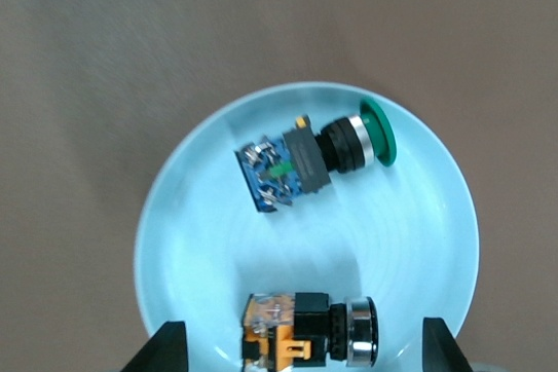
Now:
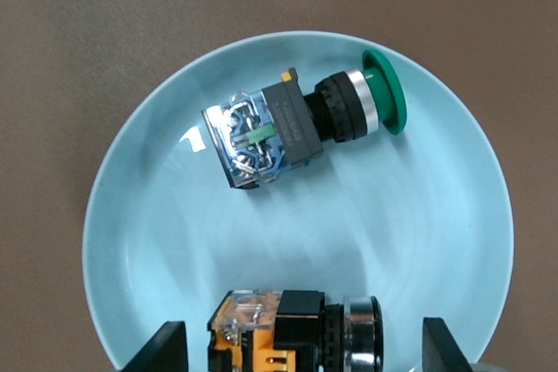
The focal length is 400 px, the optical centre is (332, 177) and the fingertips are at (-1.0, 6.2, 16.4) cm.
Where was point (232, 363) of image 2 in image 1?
[260, 352]
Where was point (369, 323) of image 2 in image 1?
[367, 318]
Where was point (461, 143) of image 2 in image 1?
[439, 172]
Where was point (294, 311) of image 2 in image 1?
[307, 310]
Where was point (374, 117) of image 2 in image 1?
[370, 153]
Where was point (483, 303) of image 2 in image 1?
[455, 300]
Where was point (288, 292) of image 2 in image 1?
[299, 294]
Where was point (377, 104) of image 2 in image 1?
[373, 143]
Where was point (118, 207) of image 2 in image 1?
[162, 227]
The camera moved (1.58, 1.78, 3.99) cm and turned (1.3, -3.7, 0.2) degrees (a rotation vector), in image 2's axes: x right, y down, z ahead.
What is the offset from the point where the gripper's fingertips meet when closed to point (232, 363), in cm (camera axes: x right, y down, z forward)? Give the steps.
In image 1: (260, 352)
Lens distortion: small
With the camera's turn undone = (260, 352) rotated by (-1.3, 3.7, -0.2) degrees = (286, 361)
Parallax in x = 286 - 232 = 54 px
Pixels from centre = 286 - 332 = -46 px
Depth = (focal length · move right - pixels from centre · move ahead) / parallax = (400 · 1.58 - (-46) · 3.99) / 54 = (632 - (-183.54)) / 54 = 815.54 / 54 = 15.1 cm
Right of the camera = (x - centre x) · depth / focal length = (232 - 332) · 15.1 / 400 = -3.8 cm
Down from the camera = (y - centre y) · depth / focal length = (363 - 177) · 15.1 / 400 = 7.0 cm
Offset = (right, down, depth) - fingertips = (-3.8, 7.0, 15.1) - (-1.0, 6.2, 16.4) = (-2.8, 0.8, -1.3) cm
Between the fingers? maybe
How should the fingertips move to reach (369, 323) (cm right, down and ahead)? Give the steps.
In image 1: (367, 318)
Lens distortion: small
With the camera's turn undone = (367, 318) rotated by (-1.3, 3.7, -0.2) degrees = (394, 329)
Parallax in x = 394 - 369 = 25 px
Pixels from centre = 394 - 332 = 62 px
Depth = (focal length · move right - pixels from centre · move ahead) / parallax = (400 · 1.58 - 62 · 3.99) / 25 = (632 - 247.38) / 25 = 384.62 / 25 = 15.4 cm
Right of the camera = (x - centre x) · depth / focal length = (369 - 332) · 15.4 / 400 = 1.4 cm
Down from the camera = (y - centre y) · depth / focal length = (323 - 177) · 15.4 / 400 = 5.6 cm
Offset = (right, down, depth) - fingertips = (1.4, 5.6, 15.4) - (-1.0, 6.2, 16.4) = (2.4, -0.6, -1.0) cm
Between the fingers? maybe
